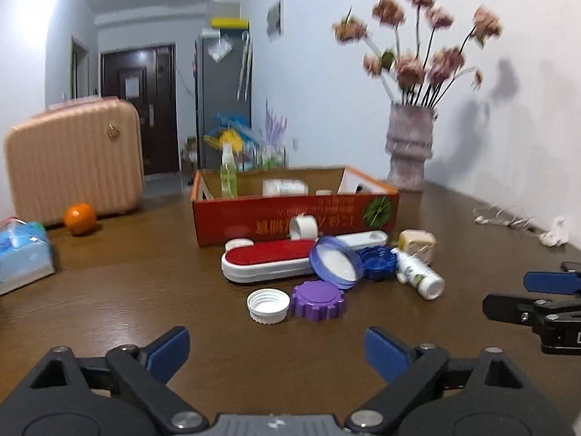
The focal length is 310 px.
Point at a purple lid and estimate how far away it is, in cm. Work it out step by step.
Pixel: (319, 299)
Edge pixels: (291, 300), (343, 300)
Apparent size = 343 − 291 = 52 px
Real size ≈ 5.2 cm
Distance from the camera = focal length × real size / apparent size = 310 × 5.2 / 52 = 31.0 cm
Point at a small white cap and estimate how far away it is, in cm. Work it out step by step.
Pixel: (266, 305)
Edge pixels: (248, 306), (288, 306)
Apparent size = 288 − 248 = 40 px
Real size ≈ 3.9 cm
Distance from the camera = focal length × real size / apparent size = 310 × 3.9 / 40 = 30.2 cm
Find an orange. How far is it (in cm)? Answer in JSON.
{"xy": [81, 215], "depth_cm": 47.5}
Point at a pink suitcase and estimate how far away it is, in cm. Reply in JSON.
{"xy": [78, 152], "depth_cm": 48.7}
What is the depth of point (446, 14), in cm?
44.1
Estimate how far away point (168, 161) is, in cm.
448.7
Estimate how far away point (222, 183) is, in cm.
59.2
